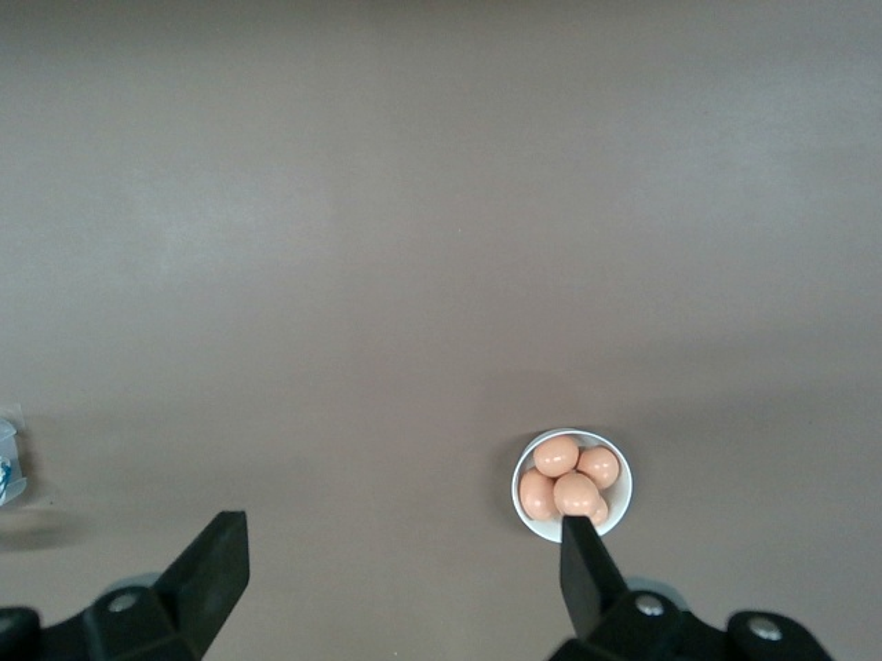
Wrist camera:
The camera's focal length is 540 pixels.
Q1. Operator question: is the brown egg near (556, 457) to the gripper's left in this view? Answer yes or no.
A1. No.

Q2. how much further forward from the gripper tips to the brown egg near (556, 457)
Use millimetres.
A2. 346 mm.

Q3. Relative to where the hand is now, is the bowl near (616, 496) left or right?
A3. Right.

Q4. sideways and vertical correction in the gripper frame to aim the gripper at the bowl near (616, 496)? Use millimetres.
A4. Right: 189 mm, down: 149 mm.

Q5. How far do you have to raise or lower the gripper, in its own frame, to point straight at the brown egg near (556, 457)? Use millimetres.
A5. Down: 104 mm.

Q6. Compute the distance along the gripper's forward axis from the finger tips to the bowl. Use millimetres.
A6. 357 mm.

